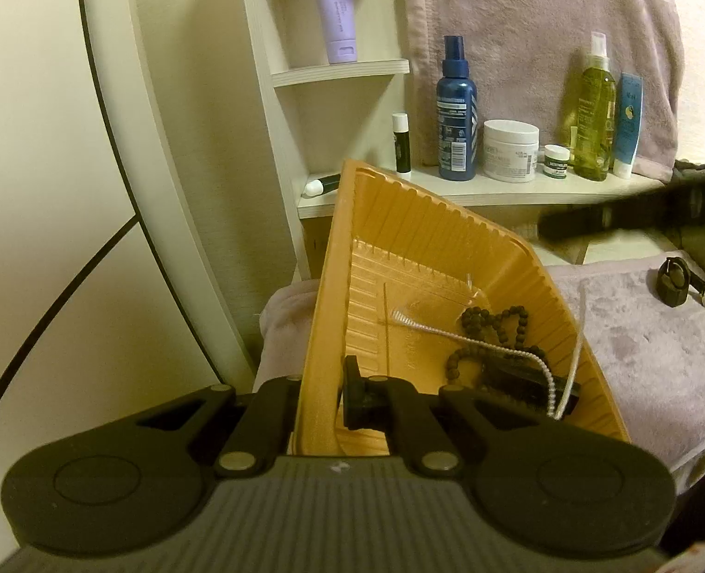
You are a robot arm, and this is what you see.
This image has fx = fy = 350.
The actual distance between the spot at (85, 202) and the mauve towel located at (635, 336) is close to 590 millimetres.
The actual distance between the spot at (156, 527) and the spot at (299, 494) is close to 25 millimetres.
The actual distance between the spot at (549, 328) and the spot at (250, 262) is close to 398 millimetres.
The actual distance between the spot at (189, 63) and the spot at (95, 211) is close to 201 millimetres.
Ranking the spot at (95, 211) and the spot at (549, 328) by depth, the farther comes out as the spot at (95, 211).
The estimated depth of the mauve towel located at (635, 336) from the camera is 260 millimetres.
